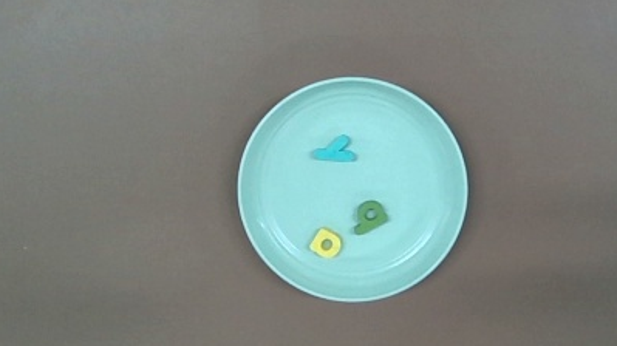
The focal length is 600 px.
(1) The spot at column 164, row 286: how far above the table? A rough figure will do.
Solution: 0.00 metres
